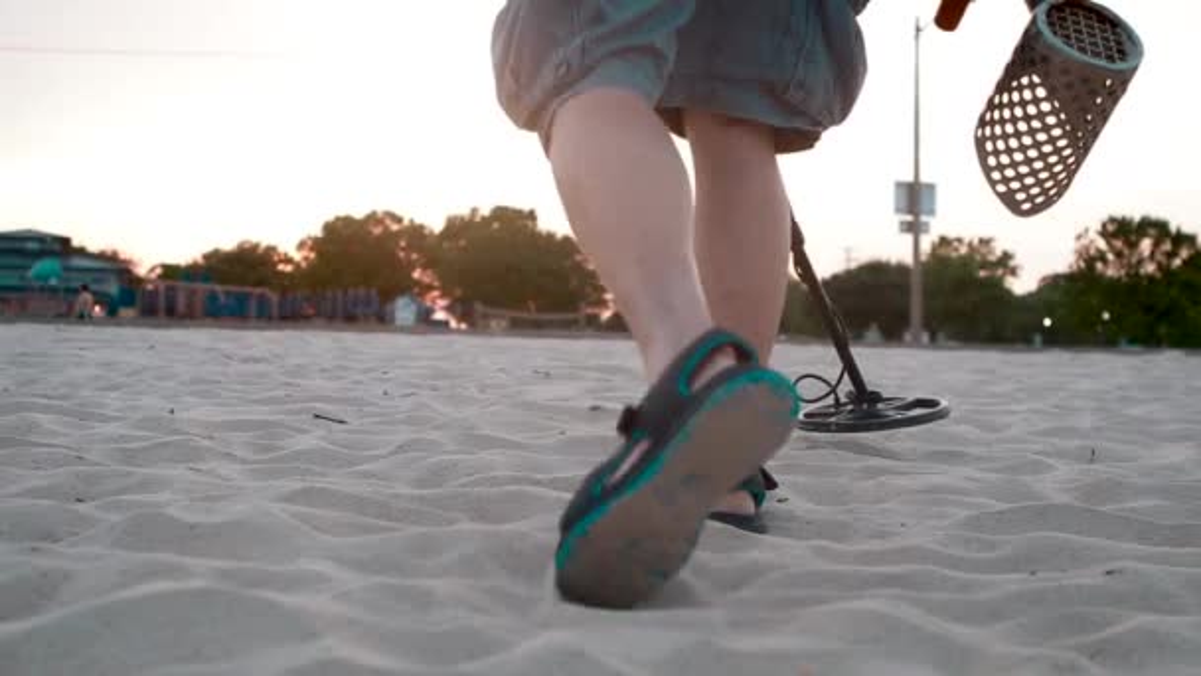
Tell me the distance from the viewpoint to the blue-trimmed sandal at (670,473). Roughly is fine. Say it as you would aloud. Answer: One hundred twenty-three centimetres
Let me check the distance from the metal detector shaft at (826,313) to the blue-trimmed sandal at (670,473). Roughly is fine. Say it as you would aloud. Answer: One hundred four centimetres
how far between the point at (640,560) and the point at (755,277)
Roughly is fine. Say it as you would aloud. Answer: Forty-five centimetres
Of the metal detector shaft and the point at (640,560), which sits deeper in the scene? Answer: The metal detector shaft
